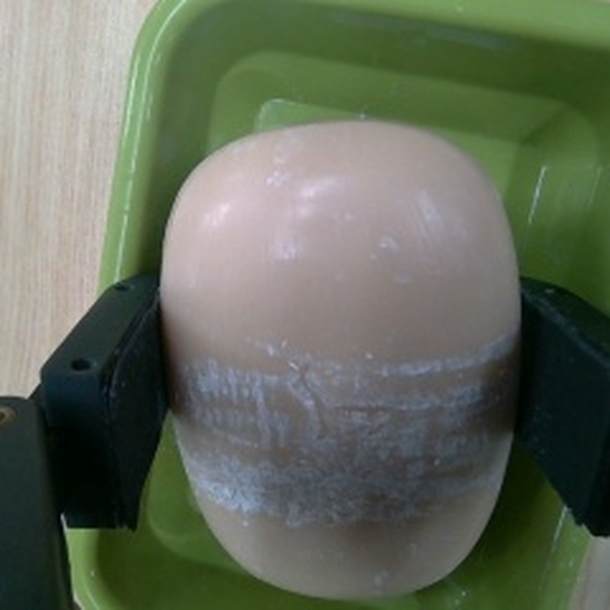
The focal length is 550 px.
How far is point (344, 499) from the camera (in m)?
0.074
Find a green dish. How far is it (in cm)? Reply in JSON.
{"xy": [568, 87], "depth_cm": 9.1}
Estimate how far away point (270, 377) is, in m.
0.070
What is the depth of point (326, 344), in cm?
6.8
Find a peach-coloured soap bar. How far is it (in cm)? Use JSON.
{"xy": [341, 298], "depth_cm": 6.7}
